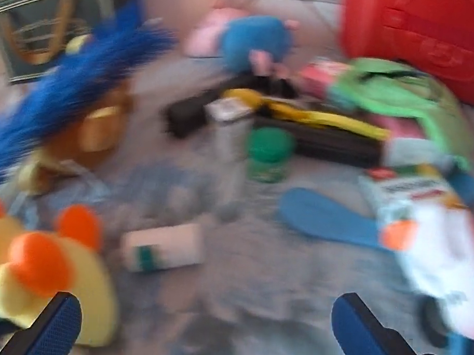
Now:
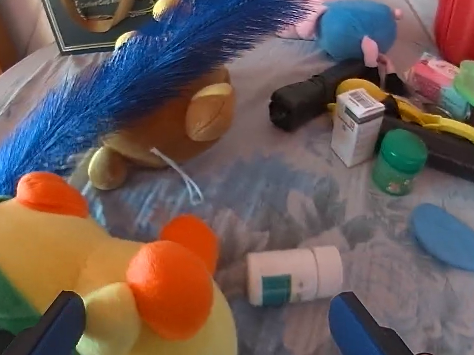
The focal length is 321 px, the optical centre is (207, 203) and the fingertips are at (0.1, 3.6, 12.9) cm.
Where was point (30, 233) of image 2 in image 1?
out of view
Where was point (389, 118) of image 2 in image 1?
[261, 118]
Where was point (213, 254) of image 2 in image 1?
[96, 237]
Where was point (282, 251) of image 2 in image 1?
[148, 230]
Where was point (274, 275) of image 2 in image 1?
[142, 246]
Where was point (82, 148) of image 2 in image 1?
[11, 164]
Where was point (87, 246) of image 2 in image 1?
[3, 241]
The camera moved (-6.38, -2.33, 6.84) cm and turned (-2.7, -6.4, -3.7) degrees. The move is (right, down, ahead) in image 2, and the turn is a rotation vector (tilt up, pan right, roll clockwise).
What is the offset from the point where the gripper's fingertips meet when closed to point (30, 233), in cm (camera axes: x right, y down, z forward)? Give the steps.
Match in image 1: out of view, so can't triangulate
Depth by eye ≈ 13.3 cm
Right of the camera ≈ -8.2 cm
Down from the camera ≈ 1.4 cm
Offset = (right, down, depth) − fingertips = (-8.2, 1.4, 13.3) − (0.1, 3.6, 12.9) = (-8.3, -2.2, 0.4) cm
Between the fingers? no
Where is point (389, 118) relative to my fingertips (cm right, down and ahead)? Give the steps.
Match in image 1: (261, 118)
Lens distortion: too large to triangulate
Depth by eye ≈ 25.2 cm
Right of the camera ≈ 16.7 cm
Down from the camera ≈ -7.8 cm
Offset = (right, down, depth) − fingertips = (16.7, -7.8, 25.2) − (0.1, 3.6, 12.9) = (16.6, -11.4, 12.3) cm
Between the fingers? no
